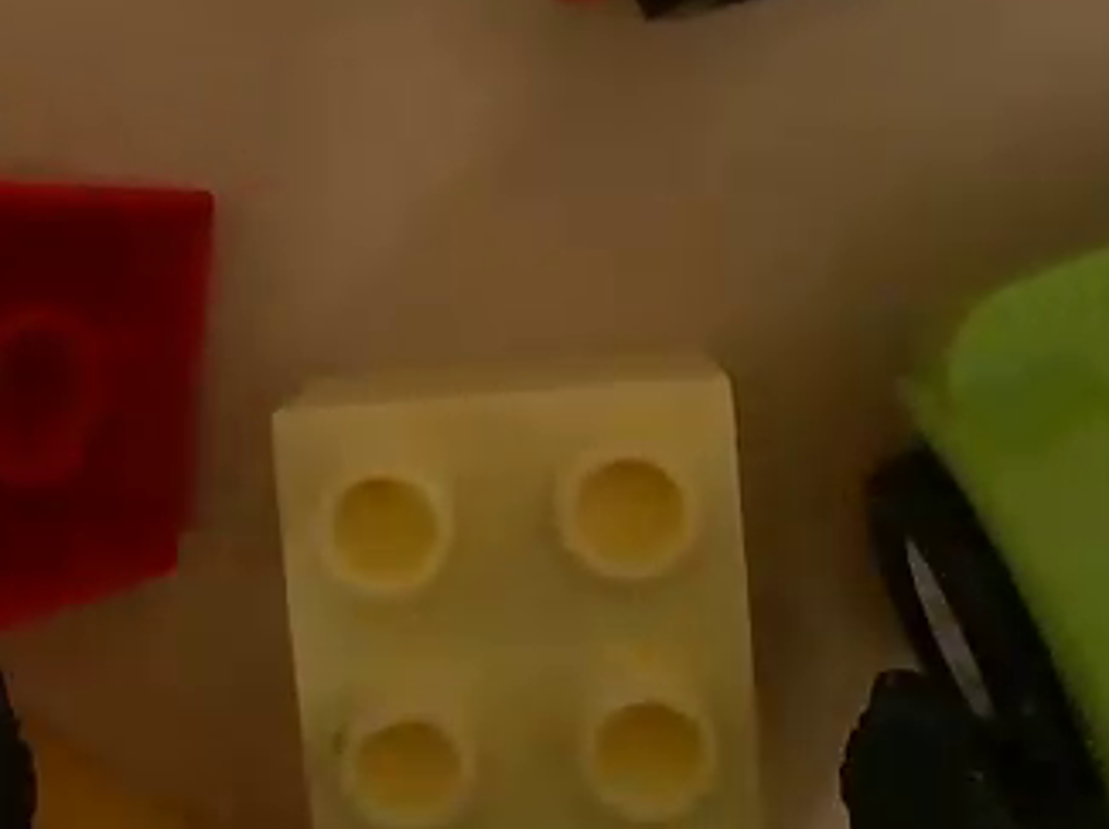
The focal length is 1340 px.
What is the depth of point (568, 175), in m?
0.113
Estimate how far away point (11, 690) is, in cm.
12.0
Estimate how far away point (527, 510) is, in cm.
9.3
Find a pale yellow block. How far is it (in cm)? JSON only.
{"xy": [513, 547], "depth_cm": 9.4}
